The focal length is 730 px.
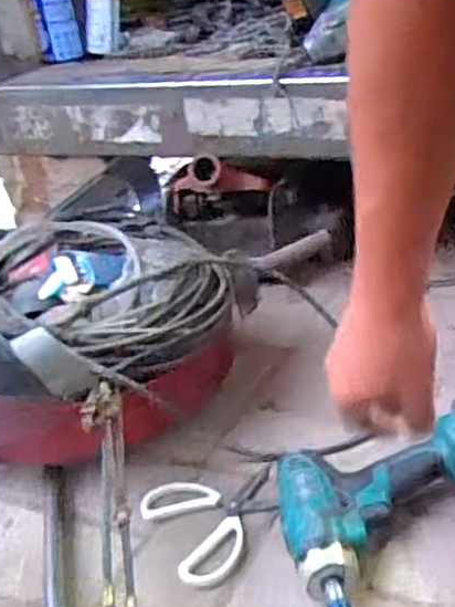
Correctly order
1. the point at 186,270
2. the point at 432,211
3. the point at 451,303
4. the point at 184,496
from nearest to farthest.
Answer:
the point at 432,211 < the point at 184,496 < the point at 186,270 < the point at 451,303

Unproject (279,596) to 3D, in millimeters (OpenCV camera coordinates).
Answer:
(43, 237, 590)

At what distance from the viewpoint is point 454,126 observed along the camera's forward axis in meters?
0.37

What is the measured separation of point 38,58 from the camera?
115.2cm

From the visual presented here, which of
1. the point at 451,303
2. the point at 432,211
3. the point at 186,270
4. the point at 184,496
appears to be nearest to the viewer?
the point at 432,211

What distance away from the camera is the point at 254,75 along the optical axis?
36.44 inches

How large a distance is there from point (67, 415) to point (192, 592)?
0.671 ft

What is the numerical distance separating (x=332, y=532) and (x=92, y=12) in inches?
35.51

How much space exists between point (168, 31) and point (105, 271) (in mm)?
553

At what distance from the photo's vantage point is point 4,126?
1.13 metres

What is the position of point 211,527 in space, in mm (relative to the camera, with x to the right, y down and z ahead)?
(-14, 203, 664)

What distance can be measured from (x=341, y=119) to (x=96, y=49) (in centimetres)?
48.6

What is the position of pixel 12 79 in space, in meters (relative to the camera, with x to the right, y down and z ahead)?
(-0.323, -0.339, 1.120)

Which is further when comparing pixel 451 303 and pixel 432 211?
pixel 451 303

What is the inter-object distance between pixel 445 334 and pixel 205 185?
0.38 m

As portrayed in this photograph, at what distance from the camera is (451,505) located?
63.6cm

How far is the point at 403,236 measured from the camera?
15.76 inches

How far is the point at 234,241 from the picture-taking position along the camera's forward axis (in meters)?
1.07

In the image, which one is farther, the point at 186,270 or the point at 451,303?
the point at 451,303

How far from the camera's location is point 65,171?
113.2 centimetres

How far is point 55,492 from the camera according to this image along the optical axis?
2.311 feet

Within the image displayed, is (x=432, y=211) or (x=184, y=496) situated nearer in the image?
(x=432, y=211)

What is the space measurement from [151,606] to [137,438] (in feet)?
0.66
